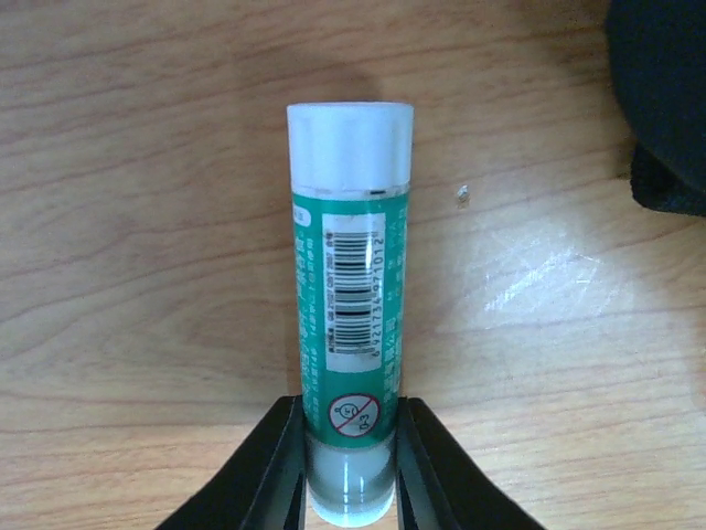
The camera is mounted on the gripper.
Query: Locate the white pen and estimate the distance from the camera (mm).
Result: I can't find the white pen in this picture.
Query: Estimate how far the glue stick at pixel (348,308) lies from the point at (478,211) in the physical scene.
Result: Roughly 33 millimeters in a straight line.
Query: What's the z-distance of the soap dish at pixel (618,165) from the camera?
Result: This photo doesn't show any soap dish.
